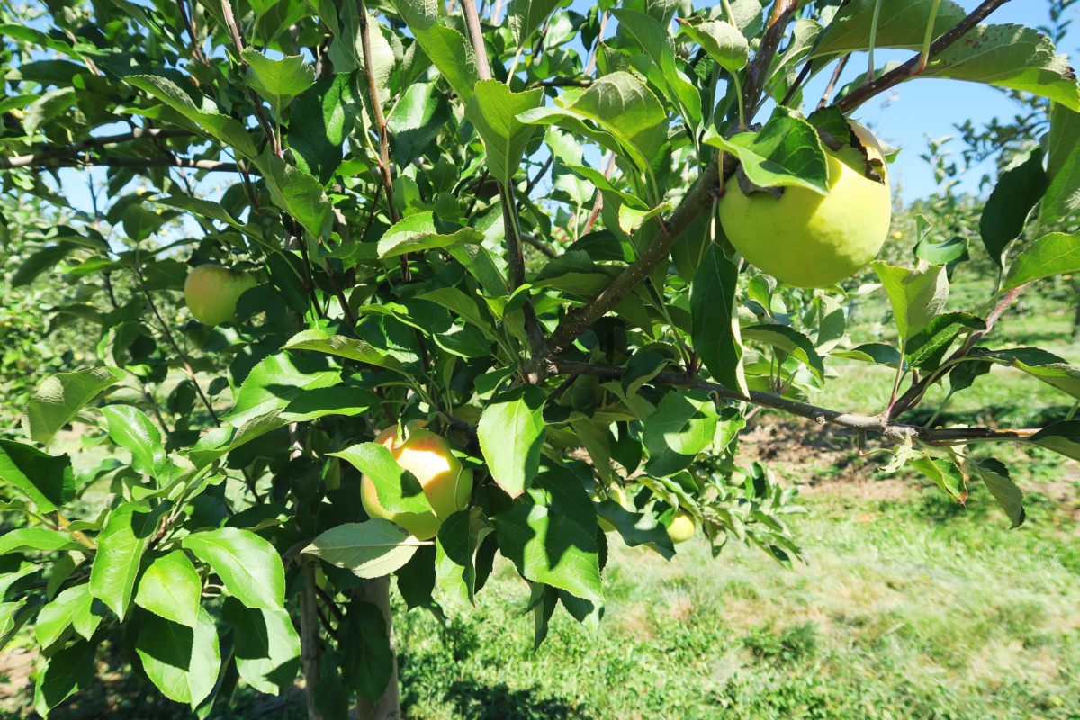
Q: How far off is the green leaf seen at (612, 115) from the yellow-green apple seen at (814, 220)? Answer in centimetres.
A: About 11.2 cm.
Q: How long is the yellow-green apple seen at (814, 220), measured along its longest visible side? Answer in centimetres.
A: About 8.1 cm.
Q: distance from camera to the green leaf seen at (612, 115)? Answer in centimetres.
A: About 39.8 cm.
